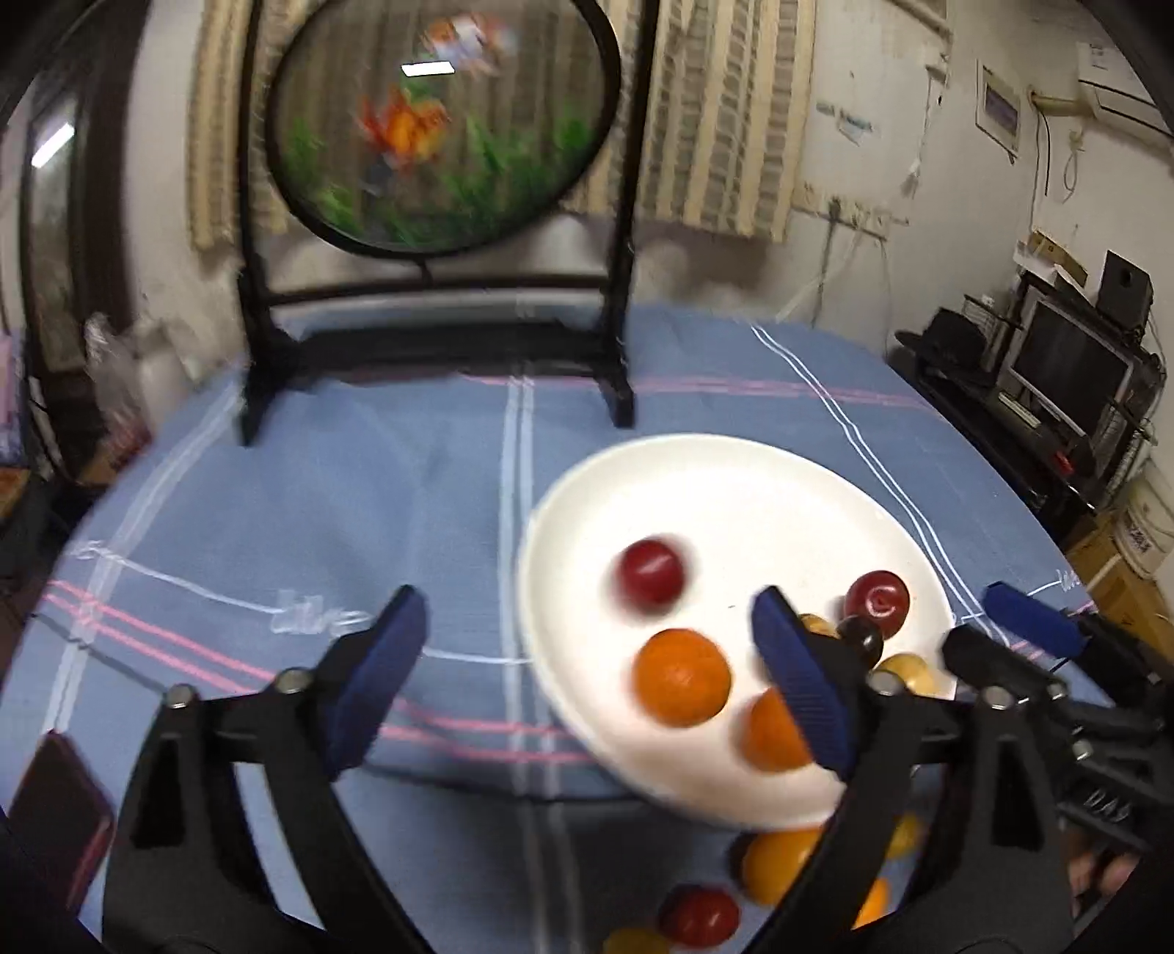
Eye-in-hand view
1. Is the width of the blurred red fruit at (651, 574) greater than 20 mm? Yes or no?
Yes.
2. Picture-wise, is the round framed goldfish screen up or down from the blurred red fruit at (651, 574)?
Up.
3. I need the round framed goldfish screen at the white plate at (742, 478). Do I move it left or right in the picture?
Right.
